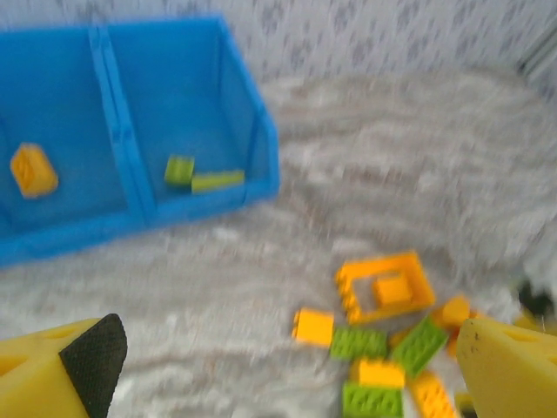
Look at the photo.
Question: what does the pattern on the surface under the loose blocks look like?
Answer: it has streaky grey and whitish markings, kind of like marble or weathered wood.

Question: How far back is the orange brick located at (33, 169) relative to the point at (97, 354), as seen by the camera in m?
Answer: 0.297m

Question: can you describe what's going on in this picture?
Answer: a blue bin with a divider sits on a streaky grey surface, with an orange piece in one section and green pieces in the other. a bunch of green and orange toy bricks are piled up outside it, near an orange frame-shaped piece. yellow gripper fingers poke in from the bottom corners, and the whole shot is a bit blurry.

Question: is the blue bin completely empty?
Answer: no, there are a few pieces inside it.

